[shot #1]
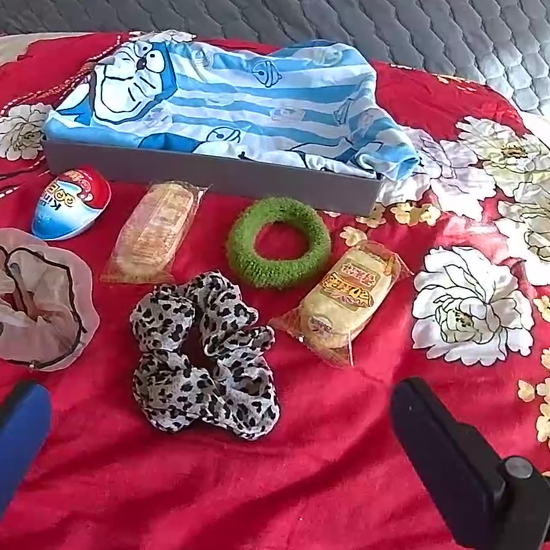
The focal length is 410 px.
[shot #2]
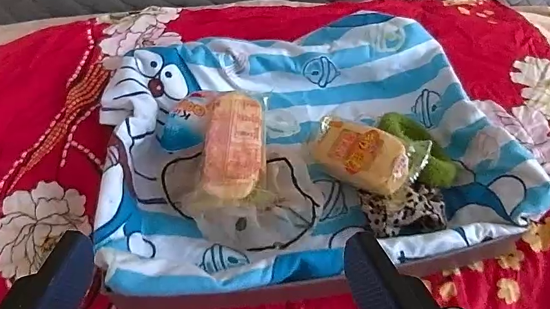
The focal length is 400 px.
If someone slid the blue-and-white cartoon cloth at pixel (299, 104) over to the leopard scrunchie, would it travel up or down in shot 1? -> Down.
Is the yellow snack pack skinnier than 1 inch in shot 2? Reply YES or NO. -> NO.
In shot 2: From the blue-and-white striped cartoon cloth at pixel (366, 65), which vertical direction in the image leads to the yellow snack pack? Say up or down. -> Down.
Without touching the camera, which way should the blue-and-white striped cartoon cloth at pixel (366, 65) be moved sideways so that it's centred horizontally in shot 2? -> Left.
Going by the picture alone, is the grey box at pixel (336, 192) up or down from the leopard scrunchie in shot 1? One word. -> Up.
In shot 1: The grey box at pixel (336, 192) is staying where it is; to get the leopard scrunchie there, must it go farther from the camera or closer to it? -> Farther.
